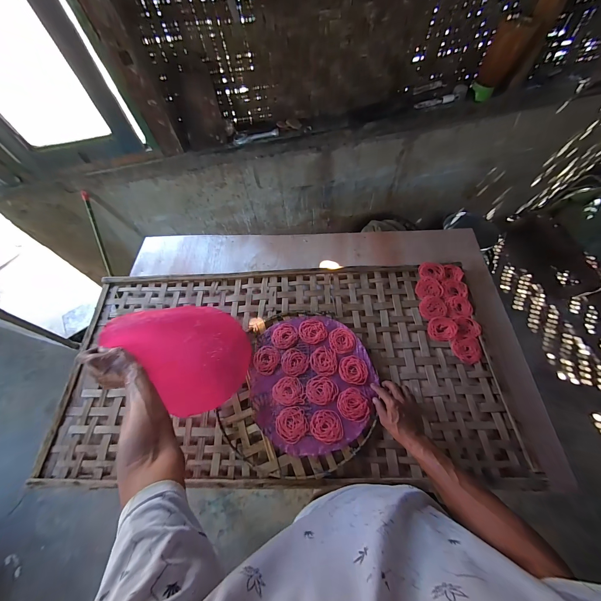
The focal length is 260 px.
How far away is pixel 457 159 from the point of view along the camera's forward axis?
131.8 cm

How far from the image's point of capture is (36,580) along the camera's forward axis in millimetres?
1045

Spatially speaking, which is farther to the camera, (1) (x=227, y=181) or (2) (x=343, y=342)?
(1) (x=227, y=181)

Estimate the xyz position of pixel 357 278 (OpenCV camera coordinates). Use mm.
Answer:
(182, -72, 821)

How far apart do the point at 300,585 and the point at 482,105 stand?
1.601 m

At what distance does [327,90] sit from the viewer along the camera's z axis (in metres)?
1.004

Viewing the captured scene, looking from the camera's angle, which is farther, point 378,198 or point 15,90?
point 378,198

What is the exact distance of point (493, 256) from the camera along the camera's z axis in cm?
160.5

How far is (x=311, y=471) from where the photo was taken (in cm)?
57.9

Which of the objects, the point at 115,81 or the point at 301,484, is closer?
the point at 301,484

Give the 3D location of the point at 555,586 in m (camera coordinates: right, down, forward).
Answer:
(0.262, 0.294, 0.264)

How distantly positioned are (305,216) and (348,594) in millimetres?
1407

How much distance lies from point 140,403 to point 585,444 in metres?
1.664

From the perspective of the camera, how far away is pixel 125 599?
203 mm

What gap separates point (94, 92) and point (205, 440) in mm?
1170

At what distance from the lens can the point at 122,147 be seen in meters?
1.011

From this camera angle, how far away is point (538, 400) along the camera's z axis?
0.612 metres

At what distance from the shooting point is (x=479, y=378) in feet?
2.126

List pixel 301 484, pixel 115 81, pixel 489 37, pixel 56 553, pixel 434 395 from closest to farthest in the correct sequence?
pixel 301 484, pixel 434 395, pixel 115 81, pixel 489 37, pixel 56 553

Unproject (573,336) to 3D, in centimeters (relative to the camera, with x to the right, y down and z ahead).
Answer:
(139.7, 18.2, 131.5)

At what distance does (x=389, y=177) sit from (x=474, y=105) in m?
0.418

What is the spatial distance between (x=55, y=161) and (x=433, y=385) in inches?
61.35

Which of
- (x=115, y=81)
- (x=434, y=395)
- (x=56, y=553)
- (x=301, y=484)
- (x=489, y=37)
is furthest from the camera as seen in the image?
(x=56, y=553)
